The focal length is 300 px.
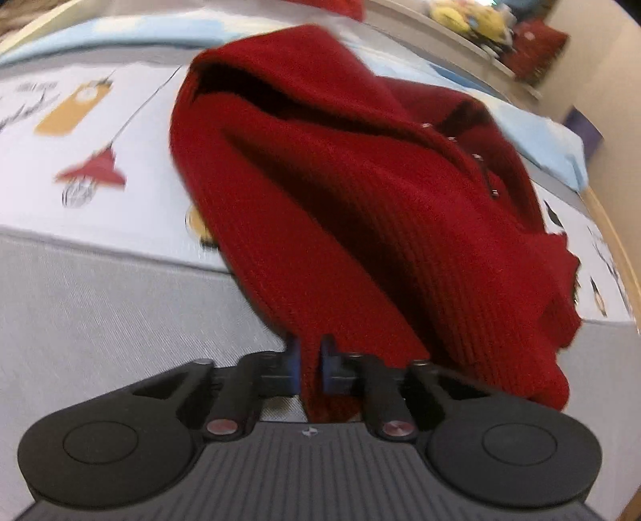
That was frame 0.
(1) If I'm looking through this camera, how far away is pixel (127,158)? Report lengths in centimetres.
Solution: 22.0
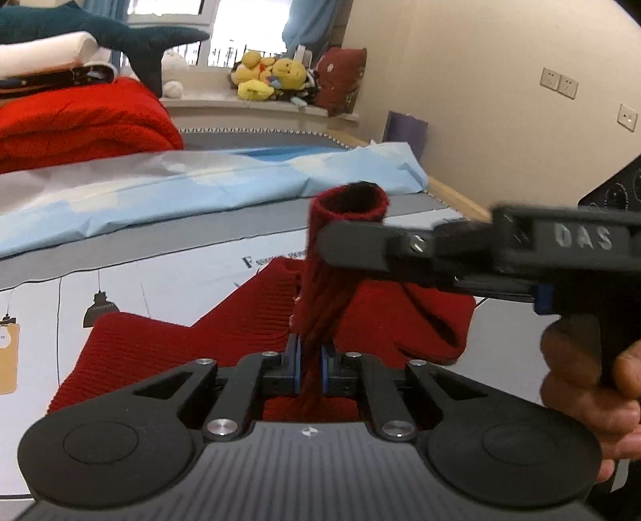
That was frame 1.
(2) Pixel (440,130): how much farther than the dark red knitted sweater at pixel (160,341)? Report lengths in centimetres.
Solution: 102.9
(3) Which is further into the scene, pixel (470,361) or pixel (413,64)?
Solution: pixel (413,64)
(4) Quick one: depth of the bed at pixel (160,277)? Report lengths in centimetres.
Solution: 40.7
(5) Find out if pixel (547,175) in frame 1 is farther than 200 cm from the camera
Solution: No
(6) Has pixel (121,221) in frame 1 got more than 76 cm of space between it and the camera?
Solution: No
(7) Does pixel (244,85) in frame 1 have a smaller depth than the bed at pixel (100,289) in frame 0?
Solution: No
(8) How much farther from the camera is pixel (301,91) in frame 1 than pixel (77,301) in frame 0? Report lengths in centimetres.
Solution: 118.7
